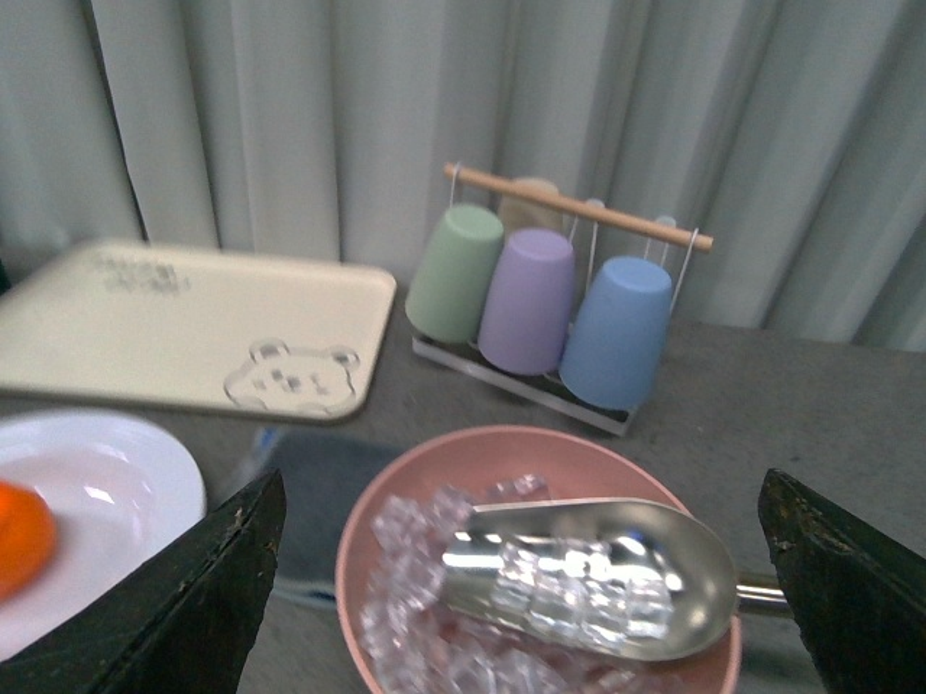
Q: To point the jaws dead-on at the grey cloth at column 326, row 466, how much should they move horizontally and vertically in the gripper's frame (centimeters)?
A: 11.4 left / 22.5 down
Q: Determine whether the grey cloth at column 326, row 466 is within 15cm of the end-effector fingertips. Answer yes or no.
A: no
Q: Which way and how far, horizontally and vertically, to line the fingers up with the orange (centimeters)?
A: 27.3 left / 19.1 down
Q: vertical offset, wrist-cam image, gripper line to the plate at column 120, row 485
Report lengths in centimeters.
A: 22.5 down
